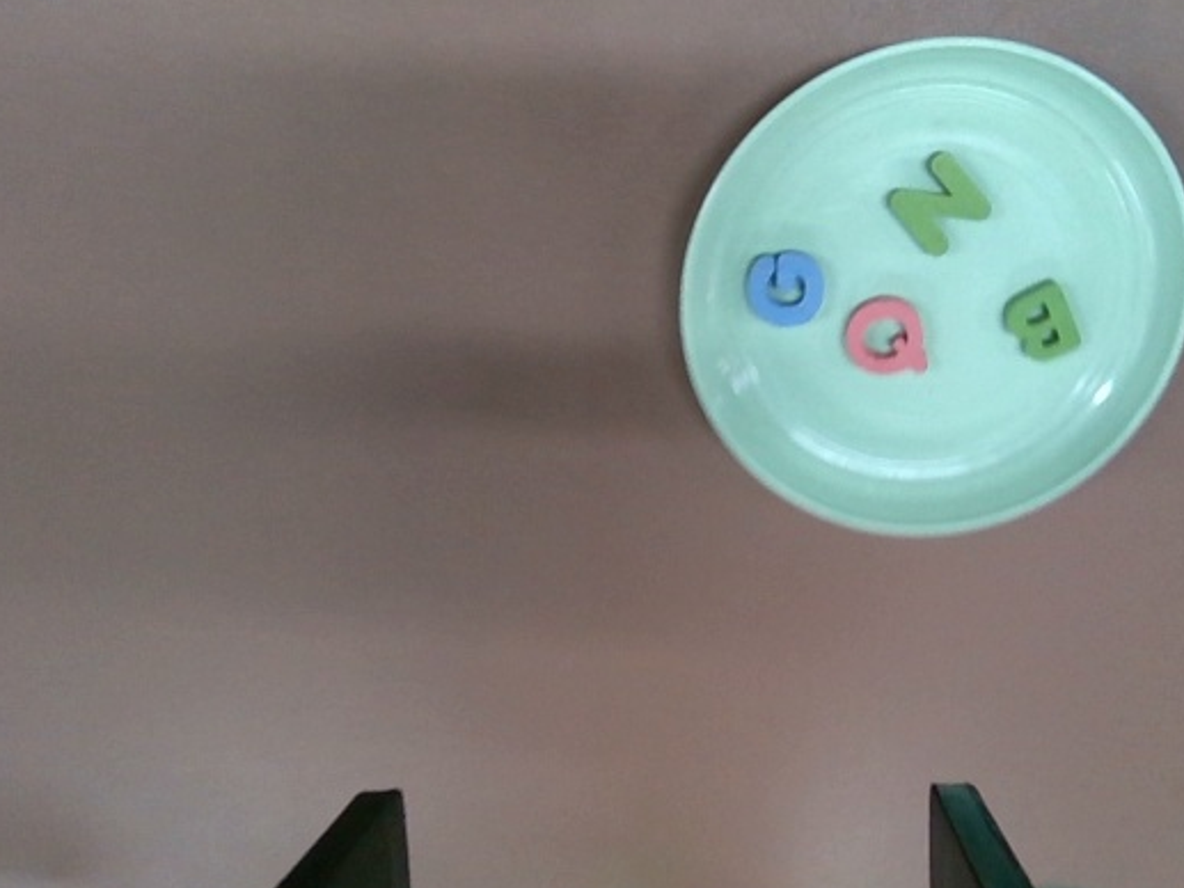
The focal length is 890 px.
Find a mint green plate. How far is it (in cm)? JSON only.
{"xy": [1013, 413], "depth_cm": 38.3}
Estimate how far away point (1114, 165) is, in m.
0.336
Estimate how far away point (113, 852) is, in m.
0.562
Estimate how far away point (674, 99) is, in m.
0.340
